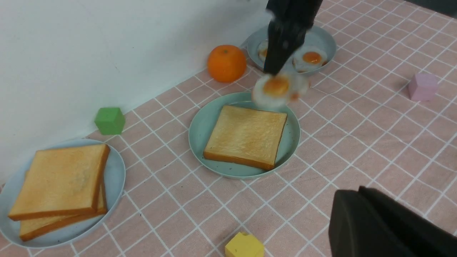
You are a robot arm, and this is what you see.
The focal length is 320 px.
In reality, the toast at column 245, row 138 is 11.5 cm wide.
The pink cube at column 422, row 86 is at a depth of 58.2 cm.
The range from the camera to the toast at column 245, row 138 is 53.4 cm.
